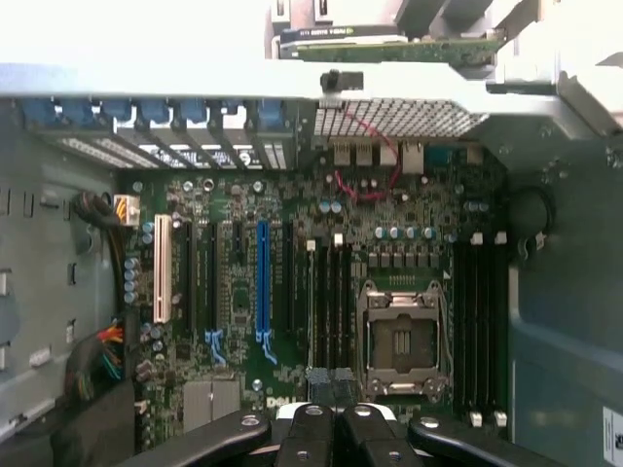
Query: Let me know the depth of the empty processor socket at [398, 336]. (in meters) Round it.
Result: around 0.32 m
Query: Estimate depth: point [426, 432]. (in meters) Round it.
Result: around 0.09 m
Query: Is point [571, 333] in front of point [438, 349], as seen from the camera? (Y/N)
Result: Y
Query: Where along the depth axis is point [150, 100], counting from the camera, in meters? Round it.
Result: around 0.20 m
Query: Depth comparison between point [571, 30] and point [537, 392]: which is farther?
Result: point [537, 392]
Query: Calculate the distance from point [571, 30] to the empty processor socket at [398, 336]. (in meters) Round it.
Result: around 0.24 m
Query: What distance separates point [300, 21] from the camera, in meters? Round it.
Result: around 0.33 m
